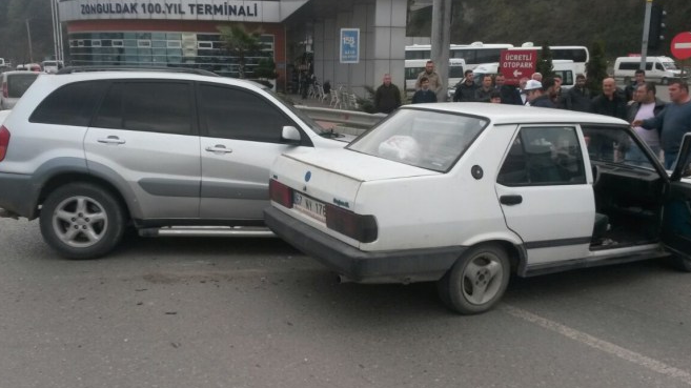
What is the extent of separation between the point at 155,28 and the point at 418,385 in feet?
125

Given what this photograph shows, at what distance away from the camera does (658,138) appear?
27.6 ft

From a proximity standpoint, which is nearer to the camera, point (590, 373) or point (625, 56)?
point (590, 373)

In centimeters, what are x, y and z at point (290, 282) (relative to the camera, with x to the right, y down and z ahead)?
(-46, 74, 537)

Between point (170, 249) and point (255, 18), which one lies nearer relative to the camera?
point (170, 249)

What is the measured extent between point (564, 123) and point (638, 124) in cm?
396

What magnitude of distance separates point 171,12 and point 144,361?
118 ft

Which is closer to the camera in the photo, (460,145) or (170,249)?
(460,145)

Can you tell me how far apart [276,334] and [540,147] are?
242 cm

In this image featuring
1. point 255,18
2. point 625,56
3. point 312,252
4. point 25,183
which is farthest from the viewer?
point 625,56

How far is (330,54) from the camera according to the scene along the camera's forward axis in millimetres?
29586

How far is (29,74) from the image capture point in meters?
17.1

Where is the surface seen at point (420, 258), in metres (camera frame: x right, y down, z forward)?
(0.50, 0.43, 4.27)

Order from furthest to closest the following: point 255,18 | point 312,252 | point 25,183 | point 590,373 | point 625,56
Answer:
point 625,56
point 255,18
point 25,183
point 312,252
point 590,373

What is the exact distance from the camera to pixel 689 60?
52884 millimetres

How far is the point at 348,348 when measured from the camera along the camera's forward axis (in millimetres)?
4145

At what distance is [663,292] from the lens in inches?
213

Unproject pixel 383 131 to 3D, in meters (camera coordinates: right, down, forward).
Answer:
(0.32, -0.53, 5.39)

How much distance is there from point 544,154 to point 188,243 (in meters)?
3.62

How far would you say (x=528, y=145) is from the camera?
479cm

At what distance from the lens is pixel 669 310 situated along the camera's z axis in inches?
195

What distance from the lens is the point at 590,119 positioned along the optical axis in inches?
204

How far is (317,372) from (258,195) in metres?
2.43
